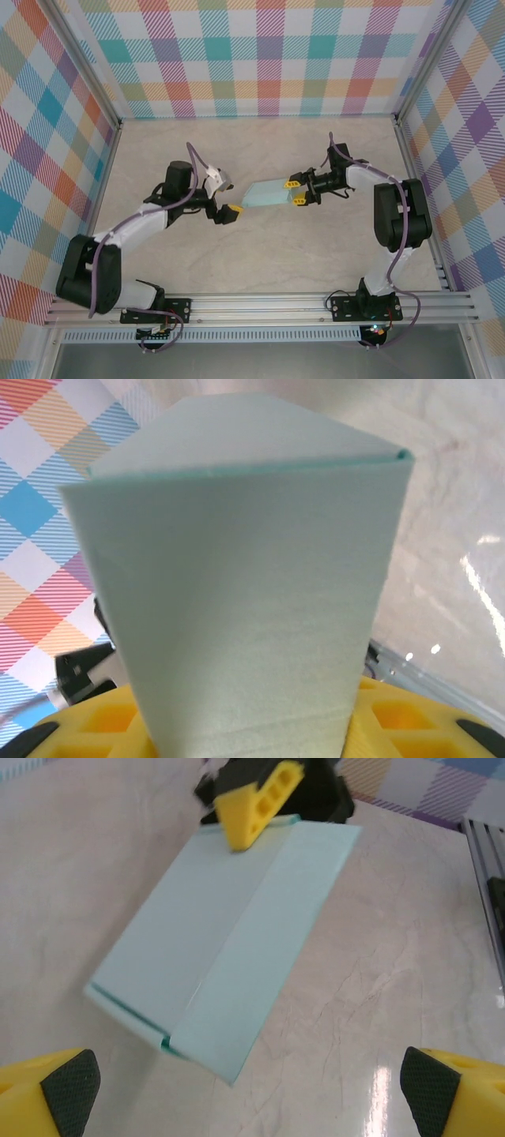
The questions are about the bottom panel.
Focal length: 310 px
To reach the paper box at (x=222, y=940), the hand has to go left.
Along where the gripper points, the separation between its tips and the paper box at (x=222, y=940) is 9 centimeters.
